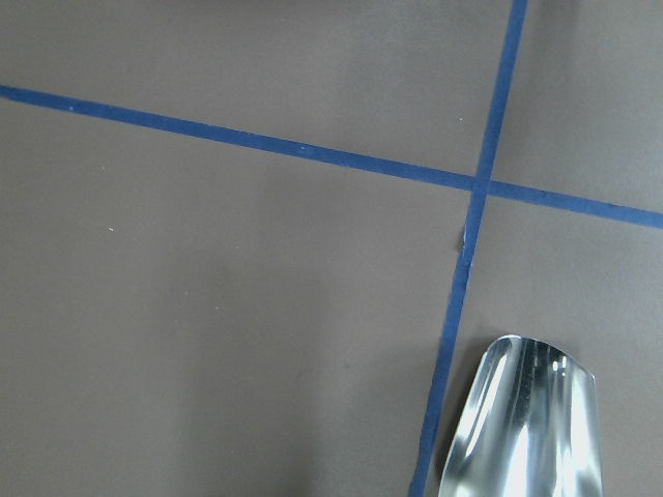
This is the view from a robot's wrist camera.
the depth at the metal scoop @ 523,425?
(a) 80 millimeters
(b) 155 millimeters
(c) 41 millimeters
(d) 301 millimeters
(d) 301 millimeters
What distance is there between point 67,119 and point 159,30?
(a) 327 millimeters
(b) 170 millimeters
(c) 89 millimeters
(c) 89 millimeters
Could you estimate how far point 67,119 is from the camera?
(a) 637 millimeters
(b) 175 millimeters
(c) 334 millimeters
(c) 334 millimeters
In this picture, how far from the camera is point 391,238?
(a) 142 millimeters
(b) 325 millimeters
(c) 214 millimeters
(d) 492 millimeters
(b) 325 millimeters
